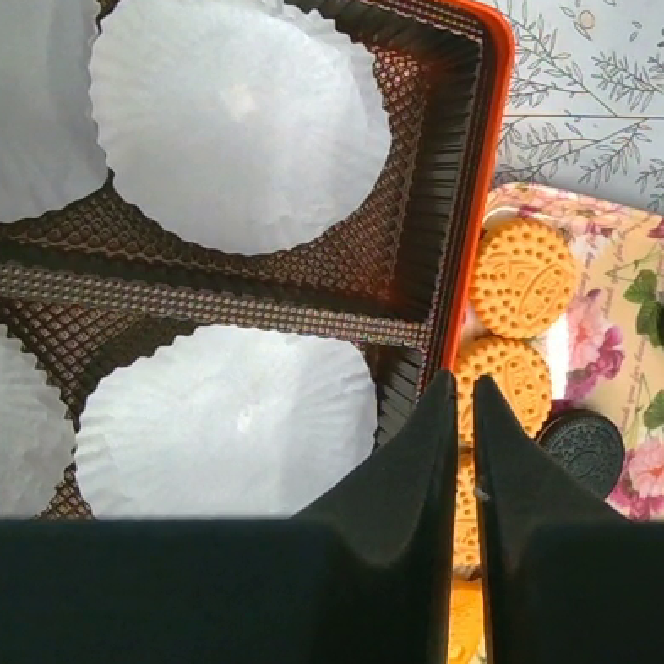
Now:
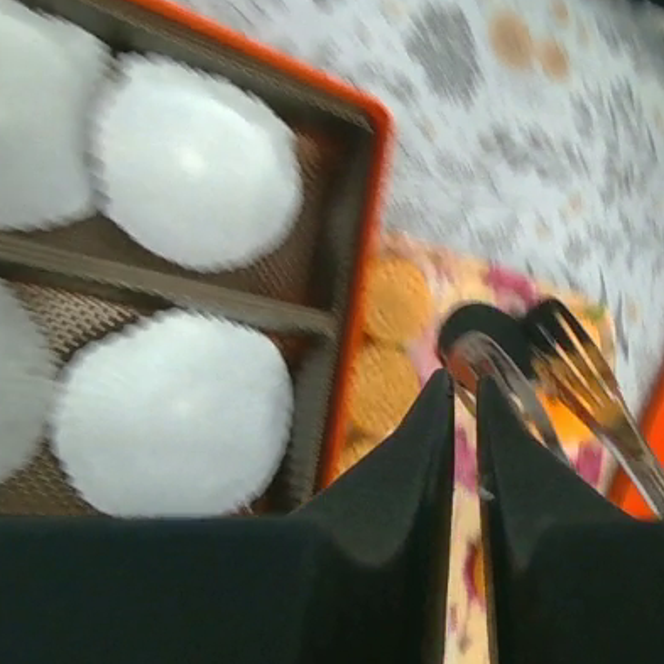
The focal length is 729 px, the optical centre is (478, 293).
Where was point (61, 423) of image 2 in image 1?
[89, 454]
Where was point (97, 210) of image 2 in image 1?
[105, 182]
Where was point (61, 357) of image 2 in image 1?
[73, 379]
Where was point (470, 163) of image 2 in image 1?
[646, 64]
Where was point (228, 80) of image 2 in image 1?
out of view
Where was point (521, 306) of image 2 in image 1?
out of view
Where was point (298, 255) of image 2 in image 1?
[388, 221]
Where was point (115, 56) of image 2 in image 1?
out of view
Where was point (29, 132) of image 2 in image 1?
[14, 83]
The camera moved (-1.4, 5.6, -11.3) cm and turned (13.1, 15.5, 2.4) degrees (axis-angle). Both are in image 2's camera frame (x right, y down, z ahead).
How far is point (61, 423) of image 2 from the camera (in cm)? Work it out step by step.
Same point in image 1: (89, 454)
Lens distortion: small
Without the rotation = (89, 454) rotated by (-13.1, -15.5, -2.4) degrees = (-263, 733)
Parallax in x = -263 − 61 = -324 px
Pixels from centre = -263 − 478 = -741 px
Depth = (focal length × move right − pixels from centre × move ahead) ÷ parallax = (729 × (-1.4) − (-741) × (-11.3)) ÷ (-324) = (-1020.6 − 8373.3) ÷ (-324) = -9393.9 ÷ (-324) = 29.0 cm
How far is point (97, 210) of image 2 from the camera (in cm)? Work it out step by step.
Same point in image 1: (105, 182)
Lens distortion: small
Without the rotation = (105, 182) rotated by (-13.1, -15.5, -2.4) degrees = (-190, 369)
Parallax in x = -190 − 97 = -287 px
Pixels from centre = -190 − 478 = -668 px
Depth = (focal length × move right − pixels from centre × move ahead) ÷ parallax = (729 × (-1.4) − (-668) × (-11.3)) ÷ (-287) = (-1020.6 − 7548.4) ÷ (-287) = -8569 ÷ (-287) = 29.9 cm
